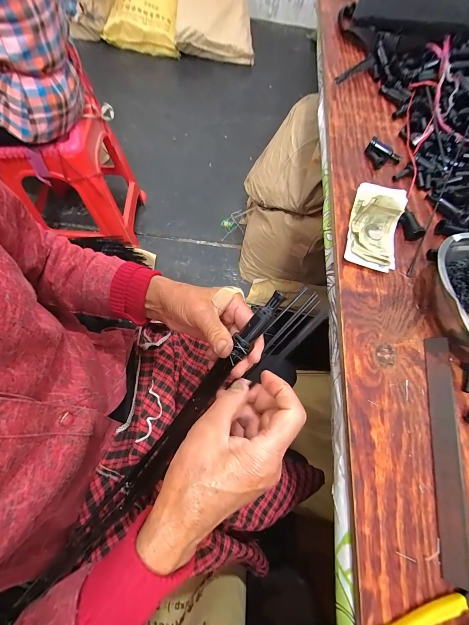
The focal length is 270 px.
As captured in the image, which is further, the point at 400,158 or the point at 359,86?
the point at 359,86

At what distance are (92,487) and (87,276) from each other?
0.872ft

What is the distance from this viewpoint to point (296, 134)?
910mm

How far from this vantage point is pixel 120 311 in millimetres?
332

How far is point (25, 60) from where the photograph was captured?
0.638 meters

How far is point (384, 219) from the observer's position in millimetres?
447

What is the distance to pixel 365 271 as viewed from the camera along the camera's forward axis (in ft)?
1.375

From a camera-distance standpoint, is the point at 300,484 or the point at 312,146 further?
the point at 312,146

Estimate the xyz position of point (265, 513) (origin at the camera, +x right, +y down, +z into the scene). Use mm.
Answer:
(54, 350, 467)

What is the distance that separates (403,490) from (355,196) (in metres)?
0.431

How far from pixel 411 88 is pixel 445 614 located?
2.848 ft

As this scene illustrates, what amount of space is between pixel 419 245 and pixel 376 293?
0.133m

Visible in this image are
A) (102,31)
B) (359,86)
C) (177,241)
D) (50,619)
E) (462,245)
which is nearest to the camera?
(50,619)

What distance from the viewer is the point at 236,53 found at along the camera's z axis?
2035mm

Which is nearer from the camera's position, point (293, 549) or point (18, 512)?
point (18, 512)

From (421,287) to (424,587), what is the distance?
14.43 inches

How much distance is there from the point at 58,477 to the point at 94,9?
277.2 centimetres

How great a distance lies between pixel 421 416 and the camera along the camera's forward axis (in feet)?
1.126

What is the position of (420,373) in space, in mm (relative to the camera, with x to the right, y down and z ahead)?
(253, 83, 368)

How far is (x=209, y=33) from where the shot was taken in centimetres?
207.7

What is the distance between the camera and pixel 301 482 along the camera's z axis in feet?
1.820

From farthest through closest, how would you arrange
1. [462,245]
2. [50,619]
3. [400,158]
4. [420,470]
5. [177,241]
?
[177,241] > [400,158] > [462,245] > [420,470] > [50,619]

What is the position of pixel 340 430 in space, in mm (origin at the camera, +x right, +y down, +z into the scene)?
(138, 155, 352)
